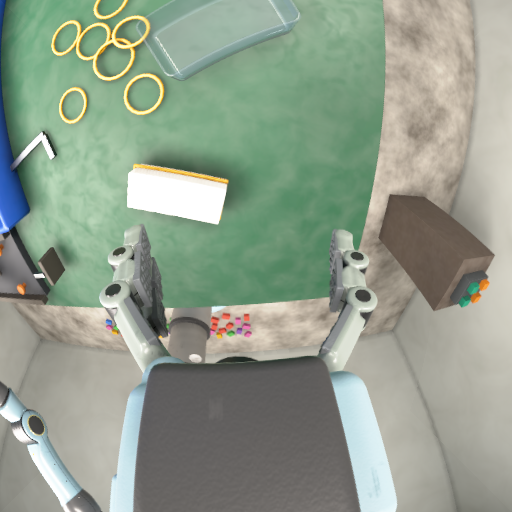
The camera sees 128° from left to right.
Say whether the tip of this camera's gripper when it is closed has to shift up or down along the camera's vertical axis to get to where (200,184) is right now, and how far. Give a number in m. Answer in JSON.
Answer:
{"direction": "up", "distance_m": 0.081}

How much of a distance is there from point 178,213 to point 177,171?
0.056 meters

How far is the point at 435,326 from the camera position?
4.528 feet

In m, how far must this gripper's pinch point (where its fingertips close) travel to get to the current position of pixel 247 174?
0.193

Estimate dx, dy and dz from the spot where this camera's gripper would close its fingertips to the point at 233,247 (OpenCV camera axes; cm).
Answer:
(-2.8, -0.8, 23.3)

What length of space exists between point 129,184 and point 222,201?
126mm

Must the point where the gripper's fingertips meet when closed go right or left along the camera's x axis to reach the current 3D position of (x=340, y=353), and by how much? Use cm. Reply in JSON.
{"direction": "right", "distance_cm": 4.1}

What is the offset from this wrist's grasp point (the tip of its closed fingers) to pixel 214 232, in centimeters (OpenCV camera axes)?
(-5.7, -3.1, 21.3)

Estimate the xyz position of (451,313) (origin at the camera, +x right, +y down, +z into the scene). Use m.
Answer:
(1.444, 0.425, 1.213)

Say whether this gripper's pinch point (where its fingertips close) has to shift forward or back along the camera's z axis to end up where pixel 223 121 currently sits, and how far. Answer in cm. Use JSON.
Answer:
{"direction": "forward", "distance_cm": 11.3}

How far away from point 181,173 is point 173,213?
54 millimetres

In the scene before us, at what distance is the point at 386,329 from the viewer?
6.573 ft

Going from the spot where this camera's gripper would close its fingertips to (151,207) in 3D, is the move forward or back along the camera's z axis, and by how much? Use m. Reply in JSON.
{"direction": "forward", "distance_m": 0.130}

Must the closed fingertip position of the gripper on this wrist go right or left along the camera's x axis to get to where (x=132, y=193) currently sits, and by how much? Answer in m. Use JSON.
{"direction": "left", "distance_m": 0.152}

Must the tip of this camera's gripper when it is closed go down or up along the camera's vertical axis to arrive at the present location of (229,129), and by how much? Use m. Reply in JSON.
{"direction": "up", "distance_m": 0.159}

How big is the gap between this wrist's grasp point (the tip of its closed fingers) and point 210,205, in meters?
0.156

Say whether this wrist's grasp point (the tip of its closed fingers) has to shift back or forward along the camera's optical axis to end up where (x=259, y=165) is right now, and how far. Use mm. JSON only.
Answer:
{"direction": "forward", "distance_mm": 154}

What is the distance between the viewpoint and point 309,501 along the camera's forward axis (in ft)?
0.053

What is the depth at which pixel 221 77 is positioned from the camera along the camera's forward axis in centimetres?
22.2

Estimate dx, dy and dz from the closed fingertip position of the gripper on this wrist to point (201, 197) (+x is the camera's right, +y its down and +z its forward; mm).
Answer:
(-59, -67, 129)
